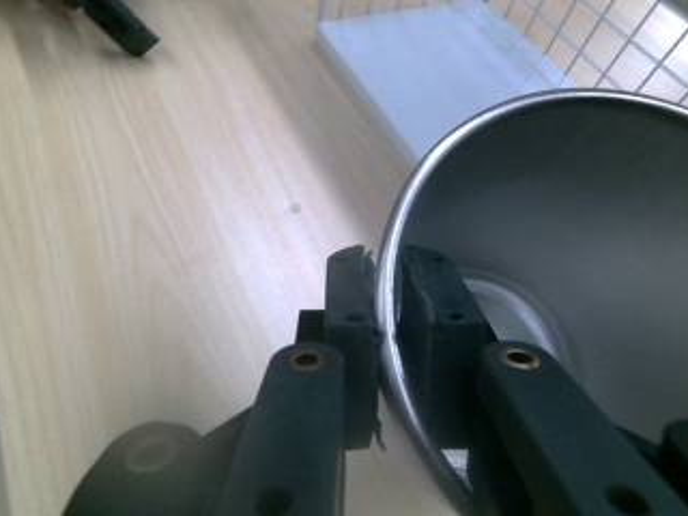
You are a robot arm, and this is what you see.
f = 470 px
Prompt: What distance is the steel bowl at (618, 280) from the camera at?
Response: 6.3 inches

